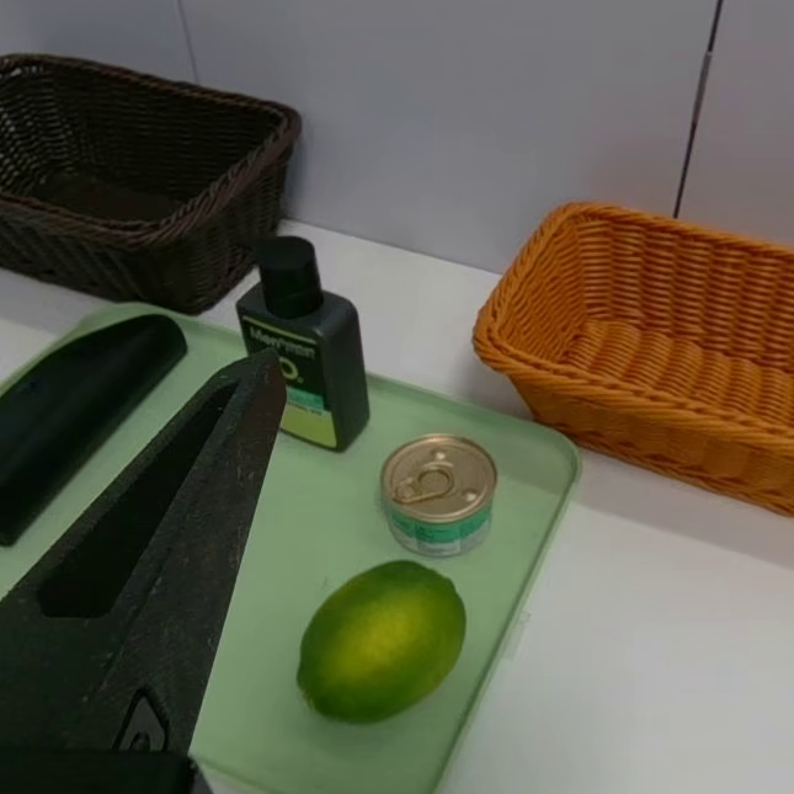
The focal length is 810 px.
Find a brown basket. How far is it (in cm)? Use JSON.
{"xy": [94, 171], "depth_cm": 71.8}
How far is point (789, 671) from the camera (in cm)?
42.1
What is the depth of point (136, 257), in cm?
53.2
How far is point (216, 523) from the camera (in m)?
0.101
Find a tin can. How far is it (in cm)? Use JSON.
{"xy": [438, 473], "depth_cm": 45.6}
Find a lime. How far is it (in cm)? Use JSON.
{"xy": [383, 635], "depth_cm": 35.2}
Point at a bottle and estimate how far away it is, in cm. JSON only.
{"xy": [296, 315], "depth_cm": 43.3}
